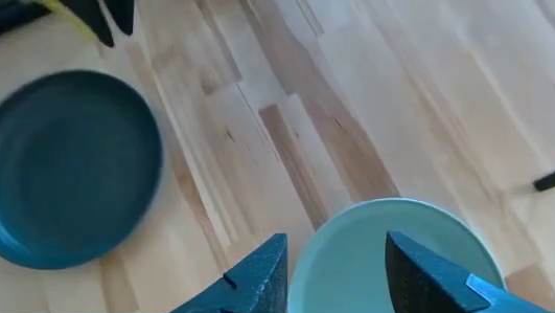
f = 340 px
Lining my fingers up with the dark grey plate at (66, 155) takes a sideways move of 261 millimetres to the left.
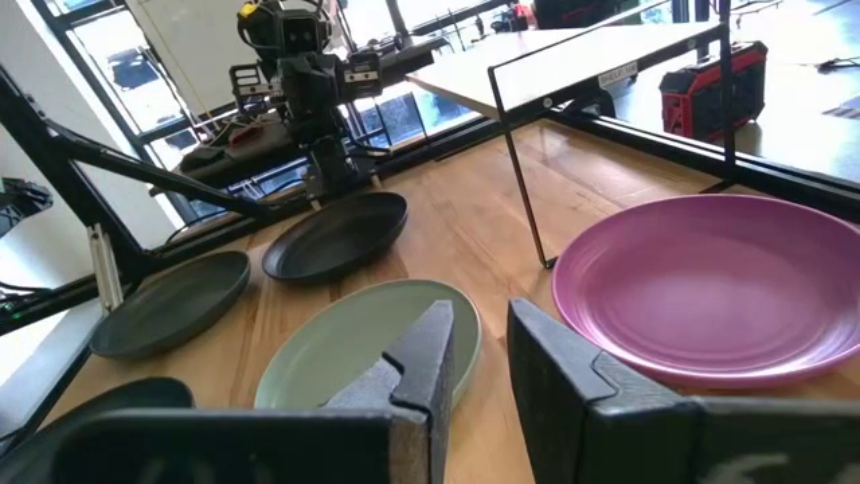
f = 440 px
Lining my fingers up with the sage green plate at (336, 347) takes a sideways move of 102 millimetres to the left.
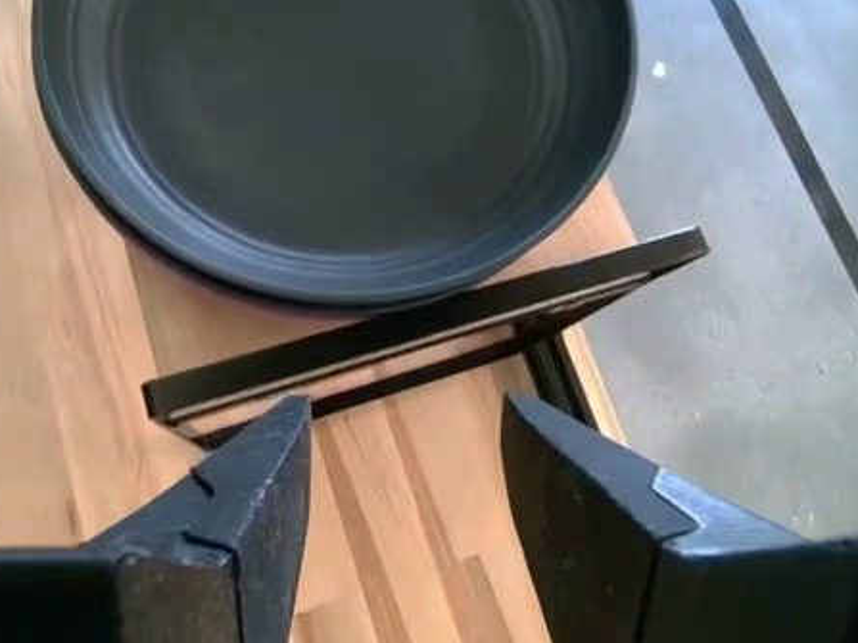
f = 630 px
Lining my fingers up with the dark grey plate at (336, 127) takes a sideways move of 16 millimetres to the left.
